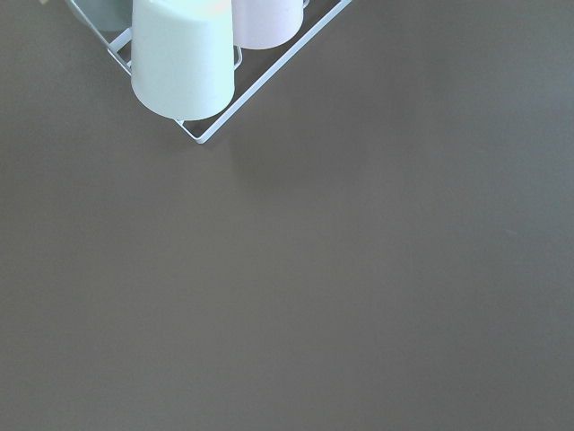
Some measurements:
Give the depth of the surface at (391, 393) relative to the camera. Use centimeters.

approximately 35.6 centimeters

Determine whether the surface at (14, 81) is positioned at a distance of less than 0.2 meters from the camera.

no

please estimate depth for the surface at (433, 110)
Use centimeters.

approximately 38.3 centimeters

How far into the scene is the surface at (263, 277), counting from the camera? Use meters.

approximately 0.369 meters

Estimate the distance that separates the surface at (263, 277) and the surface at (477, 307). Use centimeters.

approximately 18.9 centimeters

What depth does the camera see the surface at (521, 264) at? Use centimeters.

approximately 36.5 centimeters

